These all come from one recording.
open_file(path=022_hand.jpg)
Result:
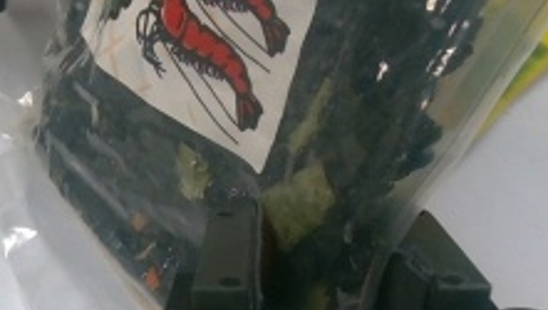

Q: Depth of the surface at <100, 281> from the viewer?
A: 15.7 cm
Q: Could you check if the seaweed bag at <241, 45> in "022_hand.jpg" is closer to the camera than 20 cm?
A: yes
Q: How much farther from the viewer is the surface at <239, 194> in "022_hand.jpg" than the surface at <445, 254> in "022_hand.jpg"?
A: 2.9 cm
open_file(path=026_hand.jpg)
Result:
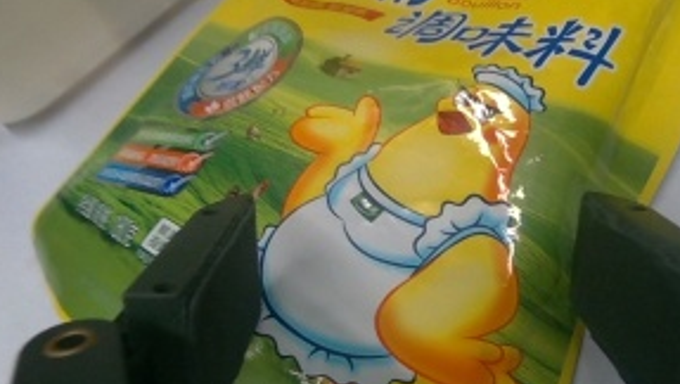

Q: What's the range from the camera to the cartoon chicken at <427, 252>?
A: 10.1 cm
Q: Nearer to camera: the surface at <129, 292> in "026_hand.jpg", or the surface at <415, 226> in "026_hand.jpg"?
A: the surface at <129, 292> in "026_hand.jpg"
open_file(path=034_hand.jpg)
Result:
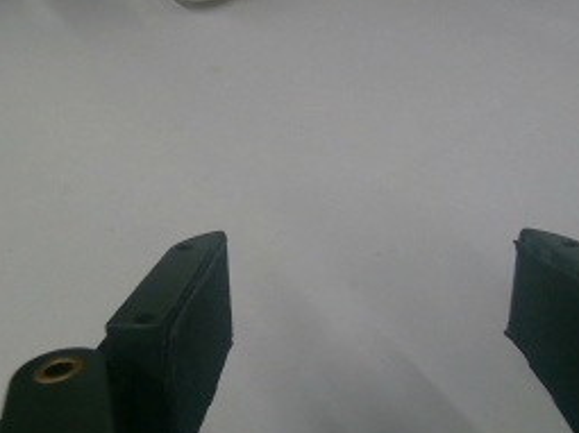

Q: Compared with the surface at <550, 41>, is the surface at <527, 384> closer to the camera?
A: yes
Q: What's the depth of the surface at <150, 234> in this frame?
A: 17.6 cm
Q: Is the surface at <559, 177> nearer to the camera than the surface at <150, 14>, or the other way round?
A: the surface at <559, 177>
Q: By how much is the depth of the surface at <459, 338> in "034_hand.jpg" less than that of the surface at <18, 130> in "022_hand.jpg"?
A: 7.7 cm
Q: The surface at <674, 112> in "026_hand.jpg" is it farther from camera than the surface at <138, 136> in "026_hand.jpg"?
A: no
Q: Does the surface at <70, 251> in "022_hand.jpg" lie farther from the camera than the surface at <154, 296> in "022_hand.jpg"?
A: yes
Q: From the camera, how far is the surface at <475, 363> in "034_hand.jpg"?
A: 12.8 cm
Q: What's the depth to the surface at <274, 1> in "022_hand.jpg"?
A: 10.6 cm
